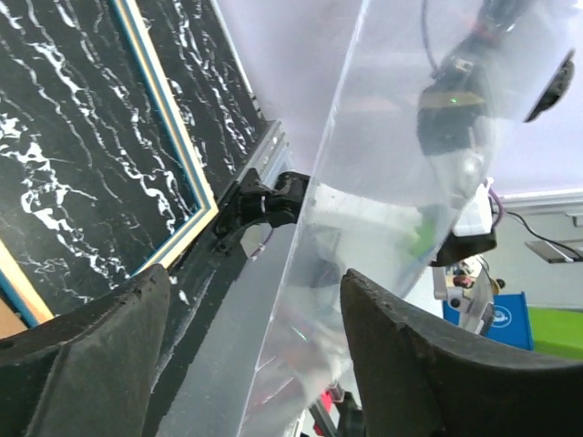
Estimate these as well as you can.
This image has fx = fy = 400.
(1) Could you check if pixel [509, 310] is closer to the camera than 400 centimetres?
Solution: Yep.
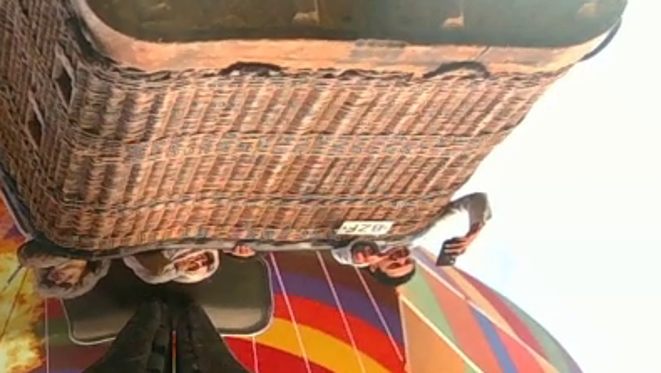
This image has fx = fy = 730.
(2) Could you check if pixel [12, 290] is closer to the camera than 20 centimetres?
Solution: Yep.
